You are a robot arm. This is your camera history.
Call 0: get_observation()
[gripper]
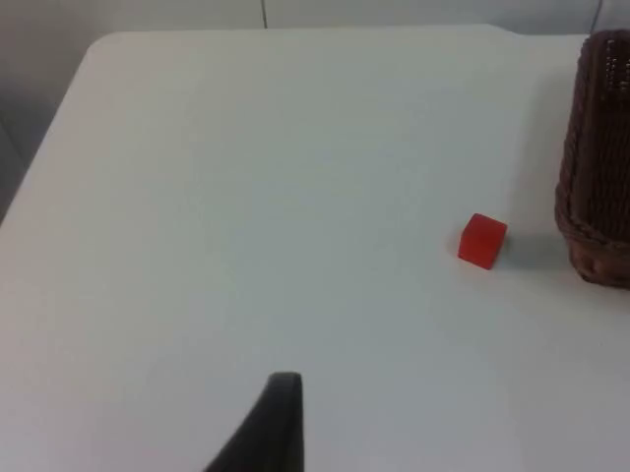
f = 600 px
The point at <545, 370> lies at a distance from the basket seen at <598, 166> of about 0.22 m.
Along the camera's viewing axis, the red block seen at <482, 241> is 0.48 m out.
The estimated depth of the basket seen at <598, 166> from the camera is 0.56 m.
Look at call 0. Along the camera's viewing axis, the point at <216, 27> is 0.75 m out.
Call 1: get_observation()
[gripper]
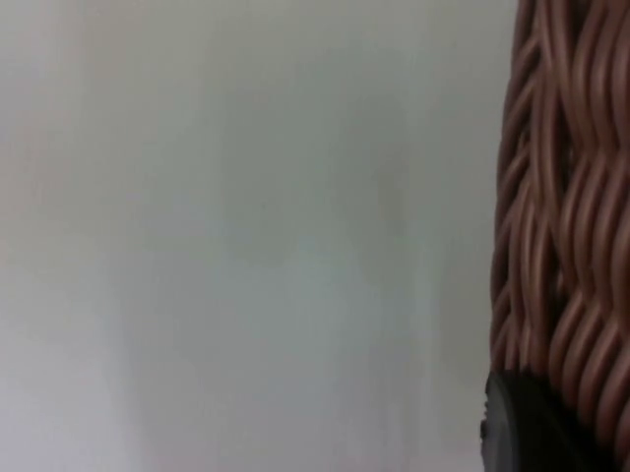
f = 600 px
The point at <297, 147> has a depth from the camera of 0.20 m.
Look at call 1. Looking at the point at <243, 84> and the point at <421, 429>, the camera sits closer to the point at <243, 84>.
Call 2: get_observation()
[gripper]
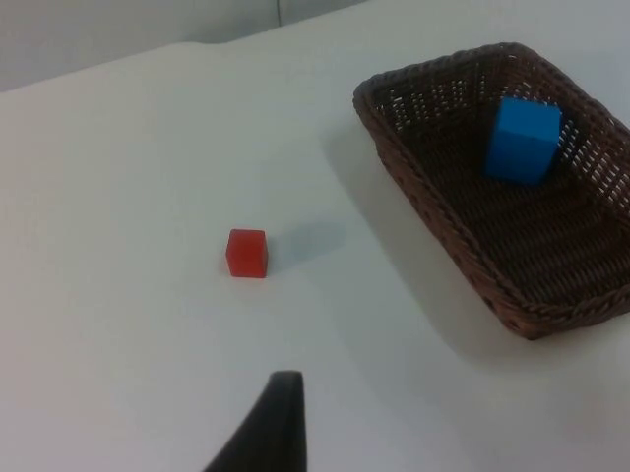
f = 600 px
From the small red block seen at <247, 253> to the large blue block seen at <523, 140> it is 0.25 m.
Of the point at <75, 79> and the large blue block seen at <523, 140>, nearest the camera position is the large blue block seen at <523, 140>.
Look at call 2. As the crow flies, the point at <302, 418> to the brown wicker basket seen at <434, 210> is 0.33 m.
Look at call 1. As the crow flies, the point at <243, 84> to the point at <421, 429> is 0.15 m.
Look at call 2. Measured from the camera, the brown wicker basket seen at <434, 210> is 0.45 m away.
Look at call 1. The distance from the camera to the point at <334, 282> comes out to 0.22 m.
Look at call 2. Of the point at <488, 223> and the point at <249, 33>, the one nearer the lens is the point at <488, 223>.
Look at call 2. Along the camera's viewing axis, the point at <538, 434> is 0.41 m out.
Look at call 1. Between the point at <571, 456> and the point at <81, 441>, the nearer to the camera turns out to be the point at <571, 456>.
